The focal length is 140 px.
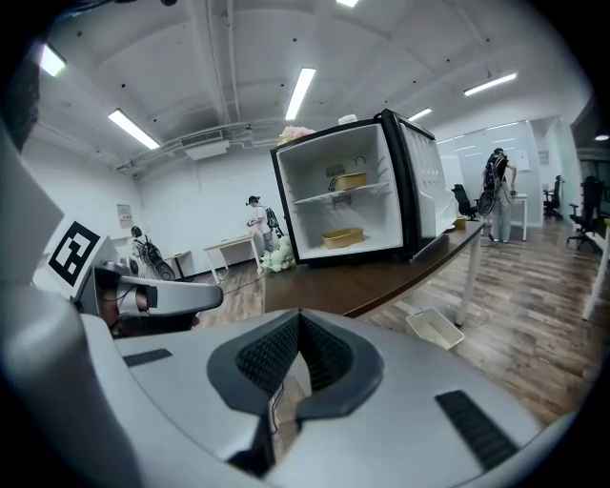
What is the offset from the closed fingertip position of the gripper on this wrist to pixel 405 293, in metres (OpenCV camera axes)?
(0.288, 0.094, 0.224)

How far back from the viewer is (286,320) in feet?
0.302

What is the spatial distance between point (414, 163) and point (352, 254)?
1.201 feet

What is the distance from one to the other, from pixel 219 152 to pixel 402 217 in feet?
13.210

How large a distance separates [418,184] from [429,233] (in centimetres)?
15.5

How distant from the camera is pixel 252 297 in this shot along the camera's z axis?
6.160 ft

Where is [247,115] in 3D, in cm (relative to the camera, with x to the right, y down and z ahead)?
(-131.3, -292.9, 266.5)

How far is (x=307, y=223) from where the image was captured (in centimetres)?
67.2

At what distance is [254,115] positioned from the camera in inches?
108.28

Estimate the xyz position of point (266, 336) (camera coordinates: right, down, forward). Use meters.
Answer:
(-0.021, 0.055, 0.071)

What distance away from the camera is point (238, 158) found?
319.9cm

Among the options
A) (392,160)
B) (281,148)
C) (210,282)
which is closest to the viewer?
(392,160)

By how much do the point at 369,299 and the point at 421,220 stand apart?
11.92 inches

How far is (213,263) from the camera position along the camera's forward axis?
3301mm

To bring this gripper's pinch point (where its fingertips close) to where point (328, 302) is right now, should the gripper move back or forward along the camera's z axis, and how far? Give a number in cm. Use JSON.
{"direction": "forward", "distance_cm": 23.0}

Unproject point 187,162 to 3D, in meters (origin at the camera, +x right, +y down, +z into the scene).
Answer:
(-2.982, -1.984, 2.863)

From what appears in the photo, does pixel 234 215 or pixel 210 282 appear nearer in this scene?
pixel 210 282

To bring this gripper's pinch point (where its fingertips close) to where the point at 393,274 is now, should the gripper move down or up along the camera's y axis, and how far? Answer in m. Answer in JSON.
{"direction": "down", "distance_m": 0.052}

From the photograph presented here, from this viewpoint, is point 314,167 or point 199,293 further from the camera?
point 314,167

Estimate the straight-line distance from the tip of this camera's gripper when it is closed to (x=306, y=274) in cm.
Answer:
43.5

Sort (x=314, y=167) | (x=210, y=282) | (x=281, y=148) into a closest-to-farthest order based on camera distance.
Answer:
(x=281, y=148) → (x=314, y=167) → (x=210, y=282)

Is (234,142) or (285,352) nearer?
(285,352)

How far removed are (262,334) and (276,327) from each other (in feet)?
0.042

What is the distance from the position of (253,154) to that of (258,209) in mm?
1562

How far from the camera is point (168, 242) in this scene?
2.939 meters

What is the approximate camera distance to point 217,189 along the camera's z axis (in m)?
3.167

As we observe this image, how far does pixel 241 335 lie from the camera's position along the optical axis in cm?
6.5
